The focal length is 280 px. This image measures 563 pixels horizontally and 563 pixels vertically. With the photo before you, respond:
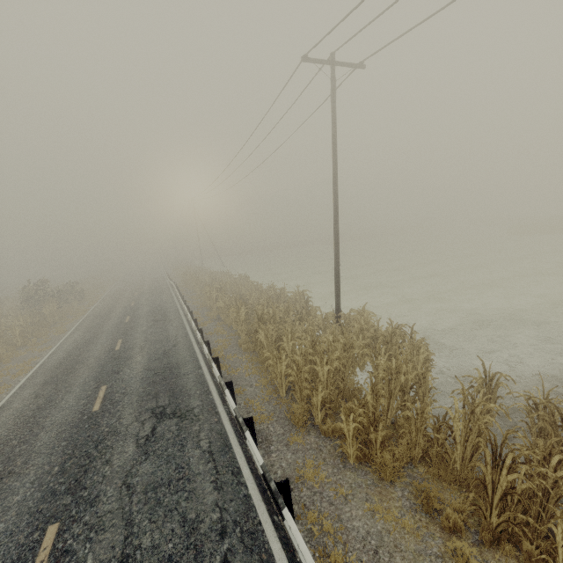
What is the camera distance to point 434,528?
15.7ft

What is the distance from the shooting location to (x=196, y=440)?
729 cm

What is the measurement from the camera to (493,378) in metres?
6.80

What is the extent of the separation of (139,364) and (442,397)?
38.4 feet

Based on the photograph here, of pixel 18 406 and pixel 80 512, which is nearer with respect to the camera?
pixel 80 512

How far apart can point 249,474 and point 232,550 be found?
150 cm

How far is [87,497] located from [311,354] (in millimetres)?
6573

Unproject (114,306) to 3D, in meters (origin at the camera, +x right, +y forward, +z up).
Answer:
(-15.19, 25.66, -2.29)

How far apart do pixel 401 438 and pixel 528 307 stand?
1384 centimetres

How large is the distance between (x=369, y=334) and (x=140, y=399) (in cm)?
845

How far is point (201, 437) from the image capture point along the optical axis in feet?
24.2

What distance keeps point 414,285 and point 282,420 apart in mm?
19052

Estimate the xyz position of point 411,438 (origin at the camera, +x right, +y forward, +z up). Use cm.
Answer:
(295, 641, -357)

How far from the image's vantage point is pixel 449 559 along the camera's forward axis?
4336 millimetres

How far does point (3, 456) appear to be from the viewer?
7.57 meters

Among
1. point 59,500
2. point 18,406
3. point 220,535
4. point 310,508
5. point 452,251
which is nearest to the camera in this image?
point 220,535

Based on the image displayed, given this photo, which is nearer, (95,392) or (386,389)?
(386,389)

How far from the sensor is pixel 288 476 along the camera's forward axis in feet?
20.1

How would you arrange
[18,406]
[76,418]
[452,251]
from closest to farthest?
[76,418]
[18,406]
[452,251]

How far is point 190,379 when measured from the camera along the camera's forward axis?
10.5 m

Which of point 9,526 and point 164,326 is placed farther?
point 164,326

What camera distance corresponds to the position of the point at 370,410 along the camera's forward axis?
6699 mm
